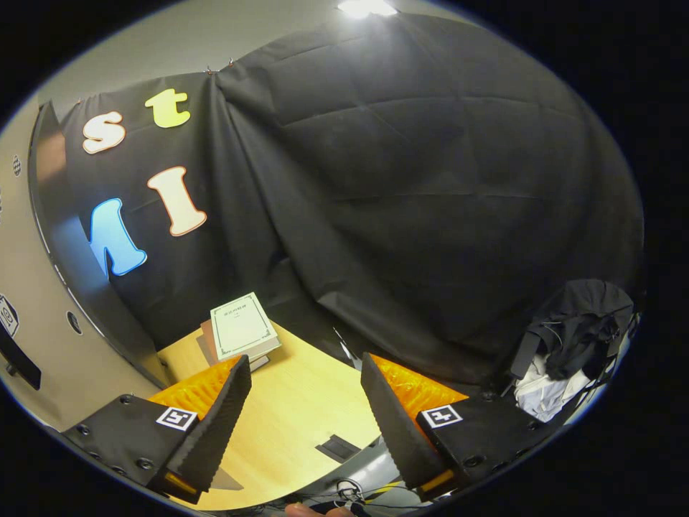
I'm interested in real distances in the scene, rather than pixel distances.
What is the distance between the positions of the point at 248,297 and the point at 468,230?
0.74 m

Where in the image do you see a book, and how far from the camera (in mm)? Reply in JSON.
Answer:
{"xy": [243, 326], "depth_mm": 582}

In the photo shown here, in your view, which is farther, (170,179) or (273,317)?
(273,317)

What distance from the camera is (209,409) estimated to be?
2.66 inches

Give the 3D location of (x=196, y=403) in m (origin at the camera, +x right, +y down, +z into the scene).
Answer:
(-0.065, 0.078, 0.069)

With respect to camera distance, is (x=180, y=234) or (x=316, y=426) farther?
(x=180, y=234)

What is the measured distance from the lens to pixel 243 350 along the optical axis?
0.51 metres

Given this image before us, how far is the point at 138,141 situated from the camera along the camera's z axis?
1.678ft

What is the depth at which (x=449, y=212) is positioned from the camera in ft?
2.07

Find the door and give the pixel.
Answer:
(11, 315)

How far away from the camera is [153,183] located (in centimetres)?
61.6

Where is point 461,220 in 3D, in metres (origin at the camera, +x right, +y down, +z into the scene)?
(0.359, -0.128, 0.625)

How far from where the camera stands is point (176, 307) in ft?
2.35

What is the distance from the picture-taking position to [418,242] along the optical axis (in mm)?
721

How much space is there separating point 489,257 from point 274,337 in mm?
691

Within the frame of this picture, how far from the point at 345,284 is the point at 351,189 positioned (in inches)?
16.65

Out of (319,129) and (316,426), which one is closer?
(316,426)

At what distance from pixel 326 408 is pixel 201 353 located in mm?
463

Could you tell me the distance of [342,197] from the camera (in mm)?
763
